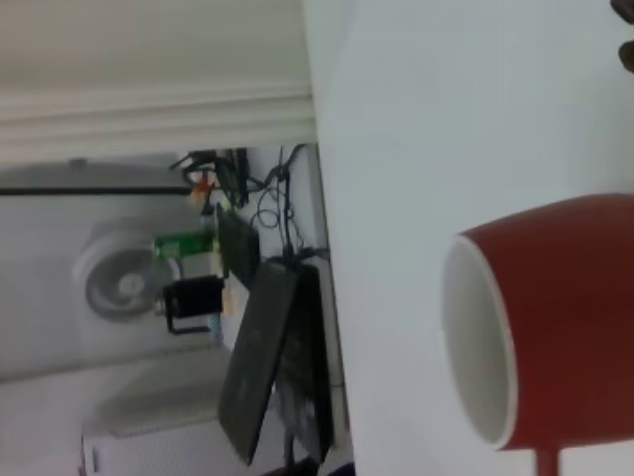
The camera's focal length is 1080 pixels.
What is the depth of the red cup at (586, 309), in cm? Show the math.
Real size ≈ 8.8 cm
Endpoints: (586, 198), (586, 444)
Size in pixels = 444 - 198 = 246 px
Depth = focal length · real size / size in pixels = 1080 · 8.8 / 246 = 38.6 cm
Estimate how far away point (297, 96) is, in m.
1.044
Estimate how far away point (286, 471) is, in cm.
255.0
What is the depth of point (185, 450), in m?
2.938
